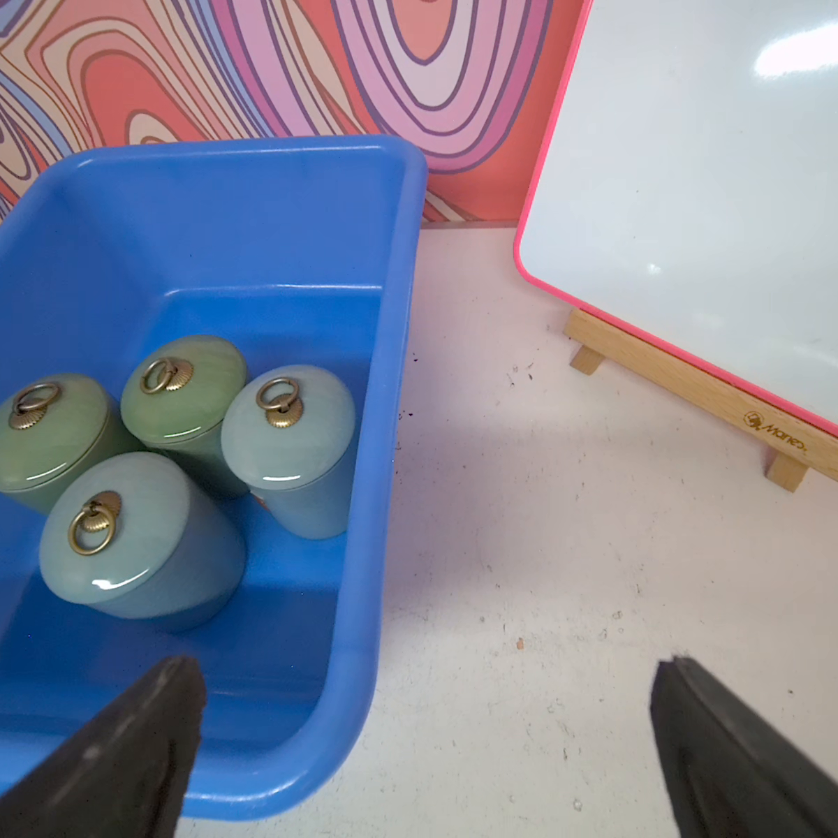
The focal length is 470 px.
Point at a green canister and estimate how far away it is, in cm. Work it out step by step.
Location: (181, 388)
Edges: (122, 416), (224, 416)
Apparent size = 224 − 122 = 102 px
Physical size ≈ 6.2 cm
Depth = focal length × physical size / apparent size = 470 × 6.2 / 102 = 28.6 cm
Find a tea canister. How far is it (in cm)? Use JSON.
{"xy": [139, 542], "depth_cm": 24.4}
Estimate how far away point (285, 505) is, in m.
0.283
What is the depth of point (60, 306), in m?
0.376
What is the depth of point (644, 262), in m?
0.321
